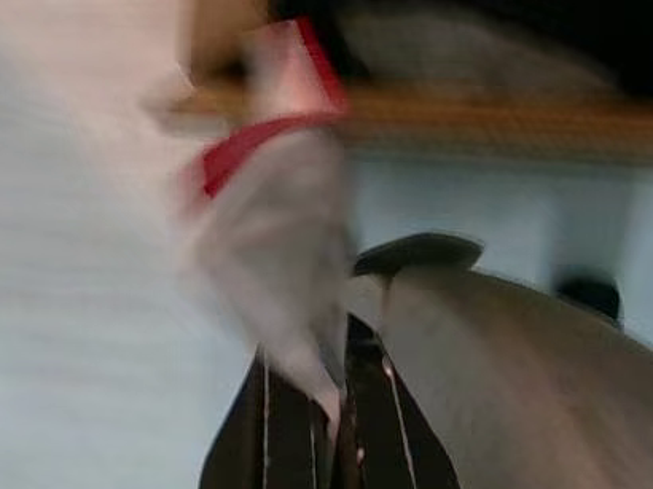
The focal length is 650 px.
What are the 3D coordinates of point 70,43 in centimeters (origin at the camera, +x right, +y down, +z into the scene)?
(-22.4, -17.6, 55.6)

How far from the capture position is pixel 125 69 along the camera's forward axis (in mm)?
560

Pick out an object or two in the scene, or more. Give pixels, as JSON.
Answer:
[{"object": "red band", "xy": [265, 136]}]

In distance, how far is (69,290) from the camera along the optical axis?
58.0 centimetres

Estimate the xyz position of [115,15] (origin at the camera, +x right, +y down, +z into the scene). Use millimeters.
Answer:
(-183, -199, 552)

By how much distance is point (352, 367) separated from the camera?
0.269 feet

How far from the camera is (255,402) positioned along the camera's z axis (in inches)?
3.03

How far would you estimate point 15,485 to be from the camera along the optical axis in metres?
0.589

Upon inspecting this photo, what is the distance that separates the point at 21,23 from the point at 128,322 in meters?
0.281

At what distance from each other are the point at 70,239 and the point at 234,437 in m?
0.553

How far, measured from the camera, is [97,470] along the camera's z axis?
0.593 m

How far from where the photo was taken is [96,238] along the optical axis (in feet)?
1.898

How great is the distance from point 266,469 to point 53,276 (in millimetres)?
566

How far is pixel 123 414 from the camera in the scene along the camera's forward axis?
590 mm
